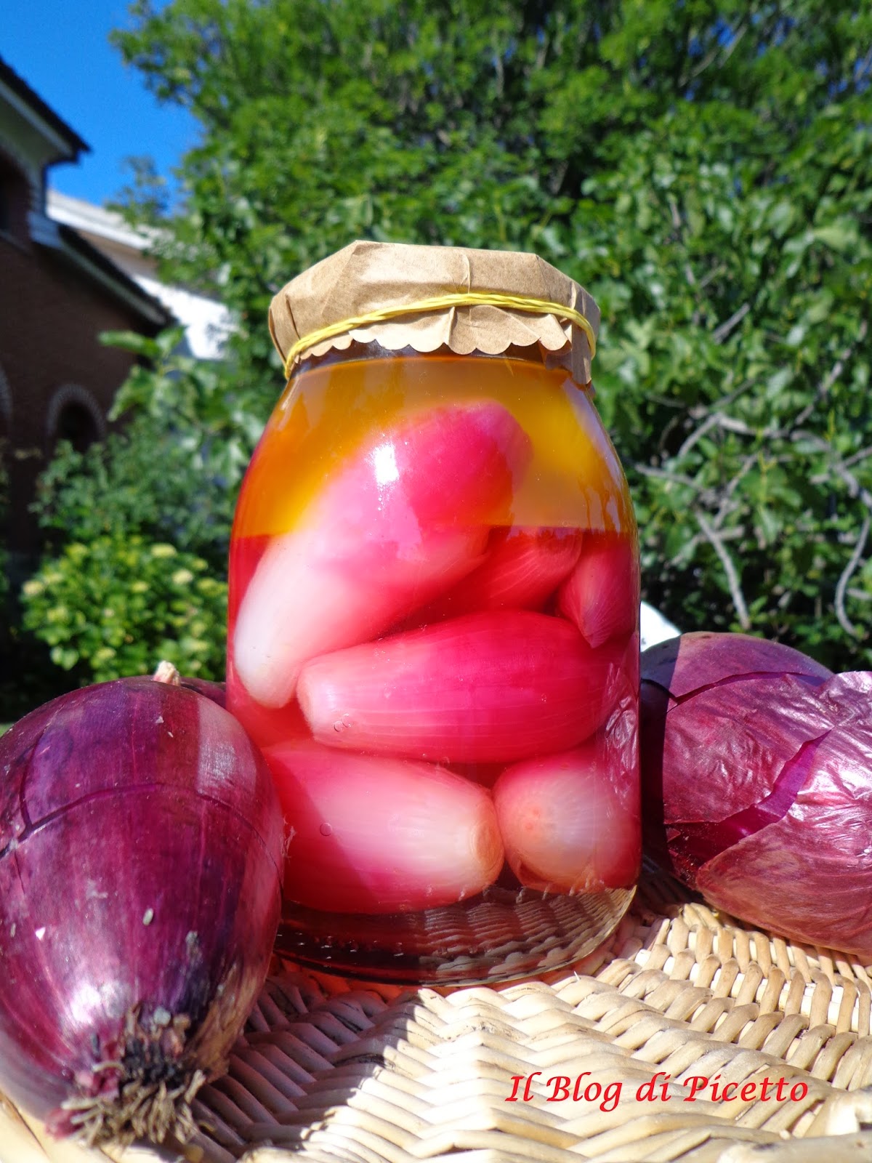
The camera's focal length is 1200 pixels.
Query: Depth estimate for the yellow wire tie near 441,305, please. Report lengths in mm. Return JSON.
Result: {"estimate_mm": 238}
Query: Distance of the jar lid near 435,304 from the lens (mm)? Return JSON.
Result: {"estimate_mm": 238}
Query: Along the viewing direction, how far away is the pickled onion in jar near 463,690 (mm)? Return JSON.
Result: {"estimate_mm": 231}
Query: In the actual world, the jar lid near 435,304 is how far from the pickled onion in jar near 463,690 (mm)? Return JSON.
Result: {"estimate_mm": 77}
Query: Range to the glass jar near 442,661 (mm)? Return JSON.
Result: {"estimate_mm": 231}
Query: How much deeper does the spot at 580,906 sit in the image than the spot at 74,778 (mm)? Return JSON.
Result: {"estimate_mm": 42}
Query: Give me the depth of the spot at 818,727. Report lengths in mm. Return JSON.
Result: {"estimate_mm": 254}
